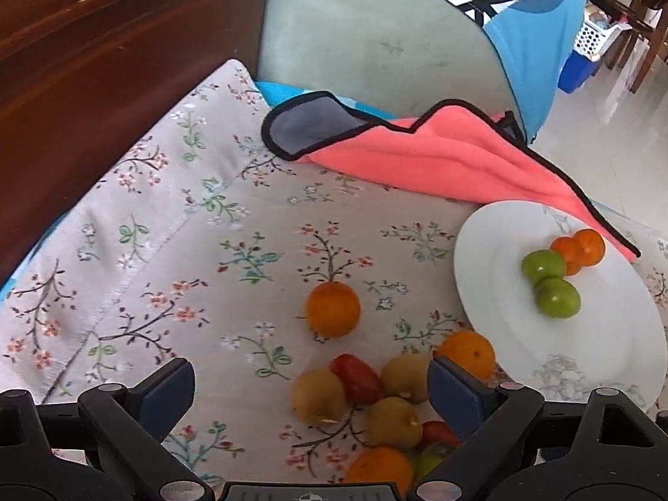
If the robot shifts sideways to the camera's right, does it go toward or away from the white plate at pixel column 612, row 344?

Toward

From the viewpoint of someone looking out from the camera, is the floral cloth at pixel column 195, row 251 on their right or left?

Left

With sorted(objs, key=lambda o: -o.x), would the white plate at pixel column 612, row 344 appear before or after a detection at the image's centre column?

Before

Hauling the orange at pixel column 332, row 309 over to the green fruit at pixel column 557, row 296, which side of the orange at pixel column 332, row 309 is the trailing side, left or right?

Left

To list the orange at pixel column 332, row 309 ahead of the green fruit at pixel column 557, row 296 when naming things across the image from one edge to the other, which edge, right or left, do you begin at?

Left

